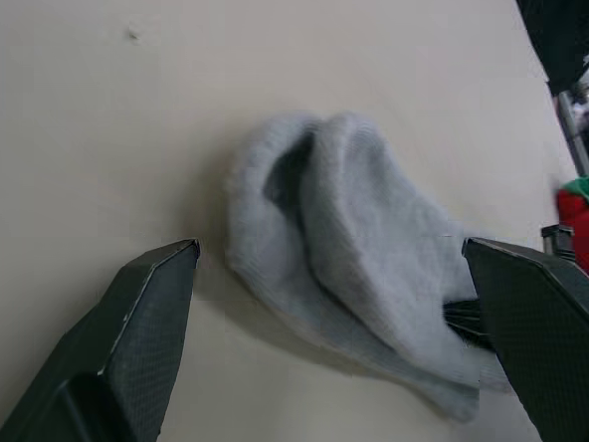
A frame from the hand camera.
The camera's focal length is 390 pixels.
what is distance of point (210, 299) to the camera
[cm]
10.3 cm
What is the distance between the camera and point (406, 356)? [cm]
12.7 cm
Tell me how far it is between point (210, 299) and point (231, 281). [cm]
0.8 cm
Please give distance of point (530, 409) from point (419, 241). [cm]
9.5 cm
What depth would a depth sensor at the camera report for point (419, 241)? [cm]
16.5 cm
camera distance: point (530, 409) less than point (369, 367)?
Yes
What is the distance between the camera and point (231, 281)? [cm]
10.7 cm
